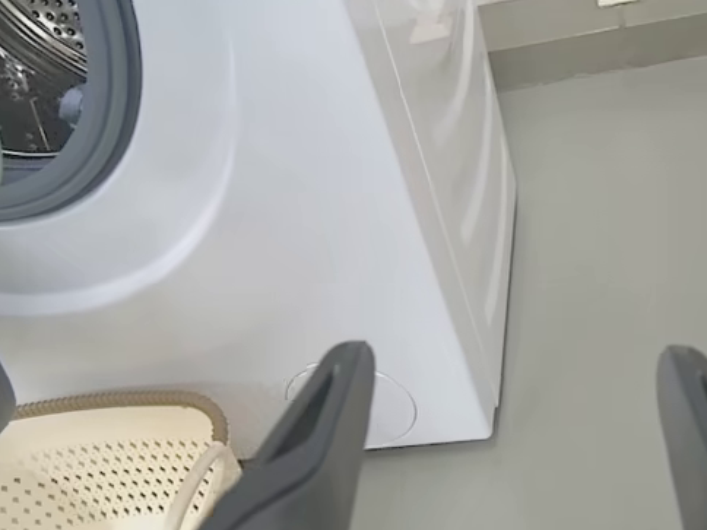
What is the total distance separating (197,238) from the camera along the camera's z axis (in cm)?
50.4

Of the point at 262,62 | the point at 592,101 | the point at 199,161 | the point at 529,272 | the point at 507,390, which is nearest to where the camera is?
the point at 262,62

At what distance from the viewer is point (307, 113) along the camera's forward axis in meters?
0.42

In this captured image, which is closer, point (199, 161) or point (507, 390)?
point (199, 161)

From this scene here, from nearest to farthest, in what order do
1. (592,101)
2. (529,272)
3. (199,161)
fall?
(199,161) → (529,272) → (592,101)

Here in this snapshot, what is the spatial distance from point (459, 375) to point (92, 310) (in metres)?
0.27

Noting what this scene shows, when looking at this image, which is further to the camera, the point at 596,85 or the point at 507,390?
the point at 596,85

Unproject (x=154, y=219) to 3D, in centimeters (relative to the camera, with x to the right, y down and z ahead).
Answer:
(-13.3, -3.1, 52.2)

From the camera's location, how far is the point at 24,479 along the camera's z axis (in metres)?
0.67

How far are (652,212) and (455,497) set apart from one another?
400 millimetres

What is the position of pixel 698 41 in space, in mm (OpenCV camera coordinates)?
(495, -325, 962)

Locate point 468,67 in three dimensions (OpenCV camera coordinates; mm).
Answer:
(101, -175, 626)

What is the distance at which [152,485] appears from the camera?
0.65m

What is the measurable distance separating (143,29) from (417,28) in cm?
17.2

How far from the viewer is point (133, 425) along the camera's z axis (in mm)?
608

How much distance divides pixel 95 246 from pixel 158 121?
124 mm

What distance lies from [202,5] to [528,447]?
39.7 centimetres

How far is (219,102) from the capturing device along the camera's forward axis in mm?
449

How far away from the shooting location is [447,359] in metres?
0.52

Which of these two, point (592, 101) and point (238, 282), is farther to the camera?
point (592, 101)

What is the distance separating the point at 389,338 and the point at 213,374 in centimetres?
14.9

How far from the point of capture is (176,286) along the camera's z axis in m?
0.54

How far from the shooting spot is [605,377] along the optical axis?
59.6 centimetres
